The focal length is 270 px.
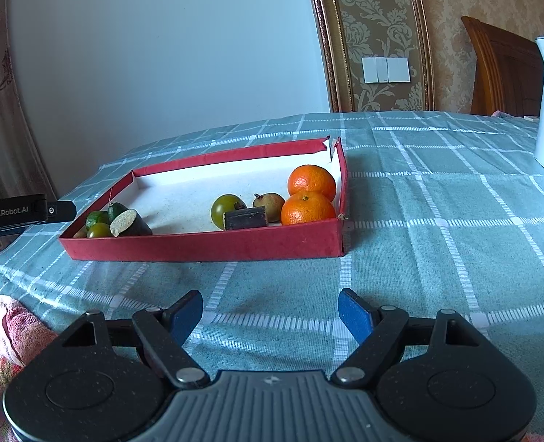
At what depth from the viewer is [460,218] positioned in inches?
8.19

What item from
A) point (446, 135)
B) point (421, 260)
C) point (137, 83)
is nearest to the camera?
point (421, 260)

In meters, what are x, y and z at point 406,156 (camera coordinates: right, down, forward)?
(0.187, -0.091, 0.341)

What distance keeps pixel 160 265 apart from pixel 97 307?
0.238 feet

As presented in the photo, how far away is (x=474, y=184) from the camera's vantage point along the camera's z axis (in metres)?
0.252

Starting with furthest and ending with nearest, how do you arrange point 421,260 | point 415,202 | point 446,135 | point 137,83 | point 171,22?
point 137,83
point 171,22
point 446,135
point 415,202
point 421,260

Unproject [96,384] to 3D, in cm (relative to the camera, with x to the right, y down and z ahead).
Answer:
(-4.0, 3.7, 4.4)

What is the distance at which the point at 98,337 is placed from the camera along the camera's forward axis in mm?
65

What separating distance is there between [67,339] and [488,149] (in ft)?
1.698

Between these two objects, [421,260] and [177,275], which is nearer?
[421,260]

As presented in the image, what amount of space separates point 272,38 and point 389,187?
0.744 metres

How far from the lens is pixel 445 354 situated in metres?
0.056

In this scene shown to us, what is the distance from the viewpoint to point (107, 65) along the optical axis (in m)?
0.751

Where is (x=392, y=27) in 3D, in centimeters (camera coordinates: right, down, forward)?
(39.7, -64.5, 66.9)

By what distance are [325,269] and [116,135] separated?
3.327 feet

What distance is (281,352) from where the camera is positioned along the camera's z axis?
14.3 centimetres

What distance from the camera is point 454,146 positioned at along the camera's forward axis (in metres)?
0.352

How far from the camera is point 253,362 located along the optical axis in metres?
0.141

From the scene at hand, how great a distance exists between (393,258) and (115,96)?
1043 millimetres

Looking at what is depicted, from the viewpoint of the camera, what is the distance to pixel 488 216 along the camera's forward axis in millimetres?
200

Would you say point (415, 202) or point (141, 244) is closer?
point (141, 244)

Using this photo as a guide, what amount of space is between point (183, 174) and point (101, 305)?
23.7 centimetres

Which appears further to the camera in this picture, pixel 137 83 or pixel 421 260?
pixel 137 83
